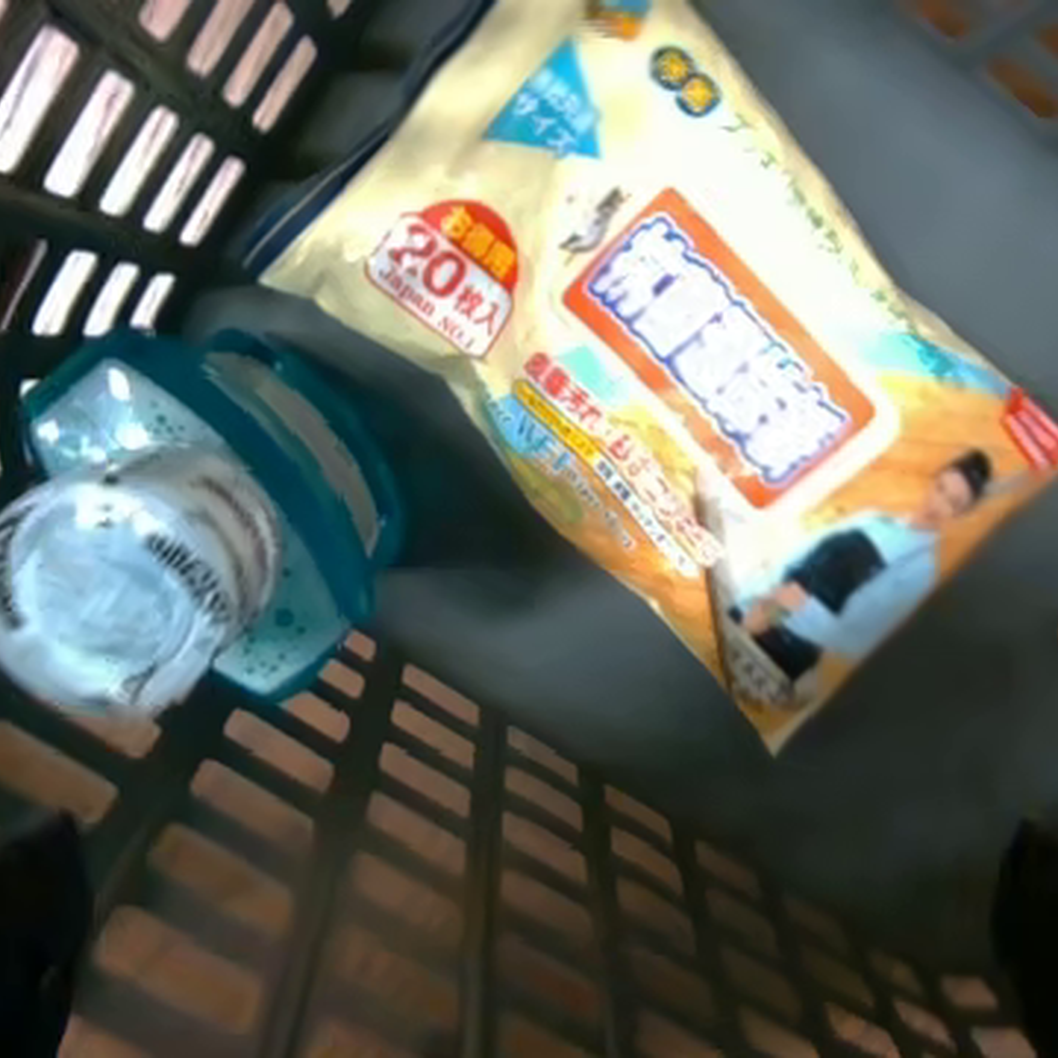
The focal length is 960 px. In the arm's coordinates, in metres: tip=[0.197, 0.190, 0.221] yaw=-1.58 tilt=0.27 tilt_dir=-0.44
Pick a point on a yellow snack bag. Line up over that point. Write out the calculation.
Yellow snack bag: pixel (592, 245)
Where the gripper would land: (458, 504)
Error right in the image: about 0.036 m
Error up in the image: about 0.074 m
Image right, in the arm's axes = (cos(yaw), sin(yaw)) = (cos(-1.58), sin(-1.58)) = (-0.009, -1.000)
Image up, in the arm's axes = (-sin(yaw), cos(yaw)) = (1.000, -0.009)
Move = error right * image right + error up * image up = 0.036 * (-0.009, -1.000) + 0.074 * (1.000, -0.009) = (0.074, -0.037) m
New position = tip + move = (0.197, 0.190) + (0.074, -0.037) = (0.271, 0.153) m
Length of the move = sqrt(0.074^2 + (-0.037)^2) = 0.083 m
Lined up already (within 0.02 m)? 0.083 >= 0.02, so no
